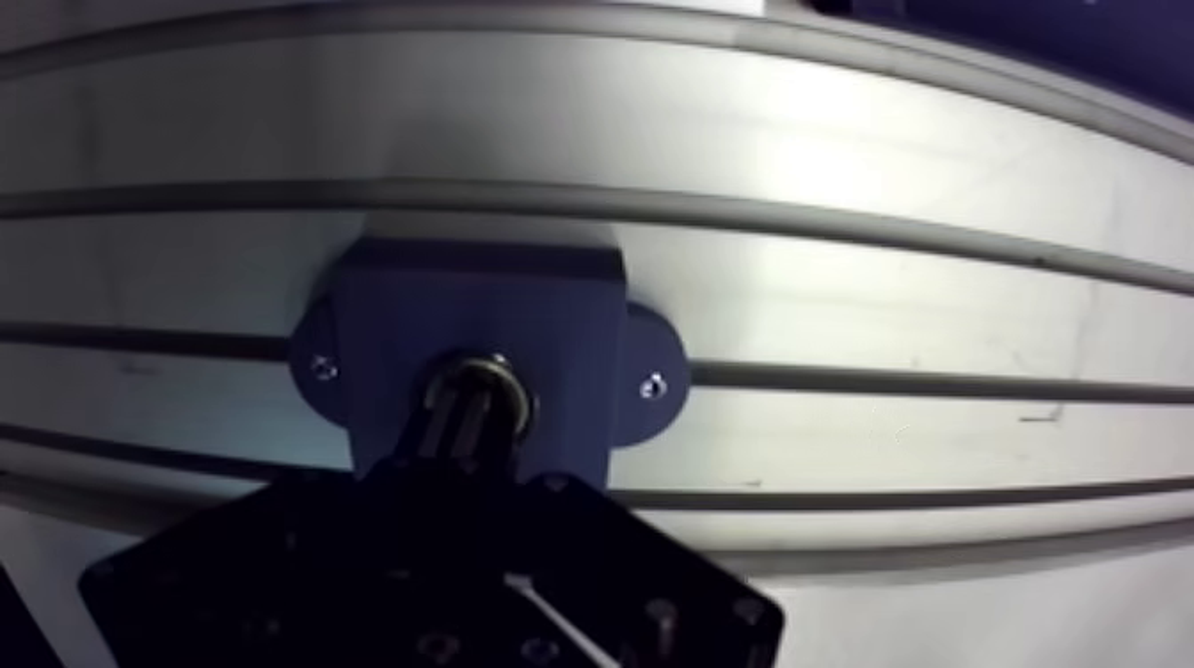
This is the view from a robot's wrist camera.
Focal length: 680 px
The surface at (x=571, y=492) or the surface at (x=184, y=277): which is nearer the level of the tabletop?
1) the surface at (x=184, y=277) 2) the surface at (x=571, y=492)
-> 1
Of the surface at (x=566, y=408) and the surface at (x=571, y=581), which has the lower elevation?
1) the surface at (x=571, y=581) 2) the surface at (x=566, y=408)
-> 2
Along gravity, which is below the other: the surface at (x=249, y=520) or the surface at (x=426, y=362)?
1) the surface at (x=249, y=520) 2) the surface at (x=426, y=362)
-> 2
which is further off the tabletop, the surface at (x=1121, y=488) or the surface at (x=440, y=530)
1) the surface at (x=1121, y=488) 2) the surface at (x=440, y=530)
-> 2
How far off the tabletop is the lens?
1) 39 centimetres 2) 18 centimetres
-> 2
